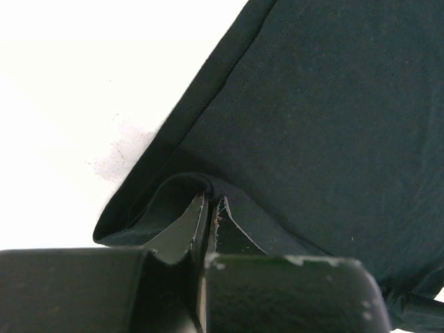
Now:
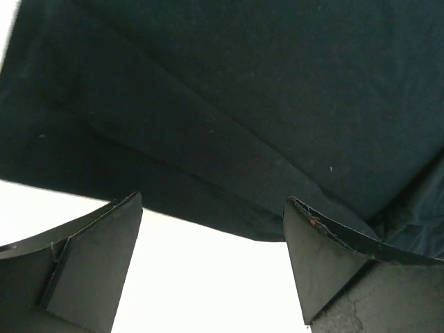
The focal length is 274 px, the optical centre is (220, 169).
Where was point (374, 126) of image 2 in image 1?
[393, 209]
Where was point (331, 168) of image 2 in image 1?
[352, 238]
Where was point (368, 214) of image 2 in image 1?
hidden
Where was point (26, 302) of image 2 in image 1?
on the gripper
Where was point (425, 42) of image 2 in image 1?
out of view
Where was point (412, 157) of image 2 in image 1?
[414, 236]
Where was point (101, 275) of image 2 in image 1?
on the gripper
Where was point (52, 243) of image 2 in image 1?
on the gripper
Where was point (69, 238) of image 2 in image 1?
on the gripper
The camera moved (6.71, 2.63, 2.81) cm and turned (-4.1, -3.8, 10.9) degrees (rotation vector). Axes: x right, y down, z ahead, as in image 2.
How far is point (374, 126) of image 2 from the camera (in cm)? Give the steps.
Match in image 1: (393, 209)
Lens distortion: small
Without the rotation = (393, 209) rotated by (4.1, 3.8, -10.9) degrees = (422, 154)
Disparity in x = 422 - 374 = 48 px
Pixels from centre = 422 - 220 = 202 px
Depth = (focal length * move right - pixels from centre * move ahead) / disparity = (274 * 6.71 - 202 * 2.81) / 48 = (1838.54 - 567.62) / 48 = 1270.92 / 48 = 26.5 cm
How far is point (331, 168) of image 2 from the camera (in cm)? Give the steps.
Match in image 1: (352, 238)
Lens distortion: small
Without the rotation = (352, 238) rotated by (4.1, 3.8, -10.9) degrees = (383, 191)
Disparity in x = 383 - 331 = 52 px
Pixels from centre = 383 - 220 = 163 px
Depth = (focal length * move right - pixels from centre * move ahead) / disparity = (274 * 6.71 - 163 * 2.81) / 52 = (1838.54 - 458.03) / 52 = 1380.51 / 52 = 26.5 cm
